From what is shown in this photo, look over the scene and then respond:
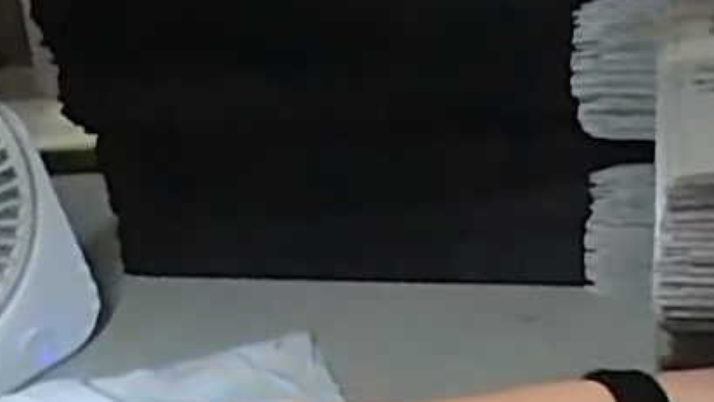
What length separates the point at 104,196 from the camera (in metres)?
0.633

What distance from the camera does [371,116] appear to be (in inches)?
21.41

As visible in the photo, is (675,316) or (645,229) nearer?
(675,316)

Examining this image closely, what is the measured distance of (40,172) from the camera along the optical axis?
55.8 centimetres

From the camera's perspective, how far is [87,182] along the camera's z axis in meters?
0.632

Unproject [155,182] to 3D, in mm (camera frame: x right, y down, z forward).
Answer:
(-113, -10, 610)

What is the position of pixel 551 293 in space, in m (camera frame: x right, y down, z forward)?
(0.111, 0.053, 0.584)

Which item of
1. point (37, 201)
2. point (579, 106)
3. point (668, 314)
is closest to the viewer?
point (668, 314)

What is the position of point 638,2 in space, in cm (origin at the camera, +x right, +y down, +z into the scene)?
(12.7, -9.0, 46.1)

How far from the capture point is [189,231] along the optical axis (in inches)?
24.67

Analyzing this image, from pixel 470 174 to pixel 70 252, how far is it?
0.721ft

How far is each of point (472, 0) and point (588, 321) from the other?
19.7 cm

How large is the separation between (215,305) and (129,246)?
0.204 feet

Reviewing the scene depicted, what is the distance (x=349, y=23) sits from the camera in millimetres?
510

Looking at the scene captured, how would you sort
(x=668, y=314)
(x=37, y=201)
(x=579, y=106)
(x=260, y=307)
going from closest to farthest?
1. (x=668, y=314)
2. (x=579, y=106)
3. (x=37, y=201)
4. (x=260, y=307)

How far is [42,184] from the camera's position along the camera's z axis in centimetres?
56.2

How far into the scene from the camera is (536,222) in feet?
1.851

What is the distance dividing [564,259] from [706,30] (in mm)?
178

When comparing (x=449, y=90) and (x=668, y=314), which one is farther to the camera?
(x=449, y=90)

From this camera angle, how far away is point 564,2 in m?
0.473

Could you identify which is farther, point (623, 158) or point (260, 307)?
point (260, 307)

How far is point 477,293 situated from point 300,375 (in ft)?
0.362

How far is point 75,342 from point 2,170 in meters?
0.116
